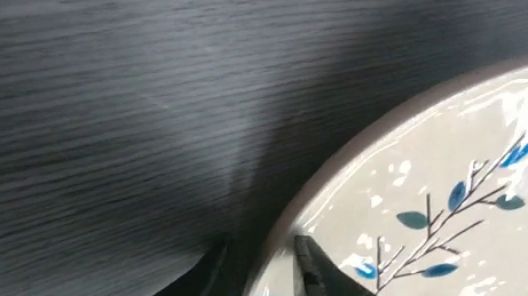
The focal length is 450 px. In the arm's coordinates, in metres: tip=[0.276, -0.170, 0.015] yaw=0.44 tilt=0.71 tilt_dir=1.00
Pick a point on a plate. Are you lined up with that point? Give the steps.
Plate: at (488, 192)
Where the gripper would land if lowered vertically: (264, 239)
Gap right in the picture ≈ 0.087 m
Gap up in the picture ≈ 0.000 m
Picture right, in the arm's axes = (cos(yaw), sin(yaw)) = (cos(0.44), sin(0.44)) = (0.905, 0.426)
Picture up, in the arm's axes = (-sin(yaw), cos(yaw)) = (-0.426, 0.905)
Move = gap right × picture right + gap up × picture up = 0.087 × (0.905, 0.426) + 0.000 × (-0.426, 0.905) = (0.079, 0.037) m
Goal = tip + move = (0.276, -0.170) + (0.079, 0.037) = (0.355, -0.133) m
Distance to move = √(0.079² + 0.037²) = 0.087 m
Lined up (within 0.02 m)? 0.087 ≥ 0.02, so no
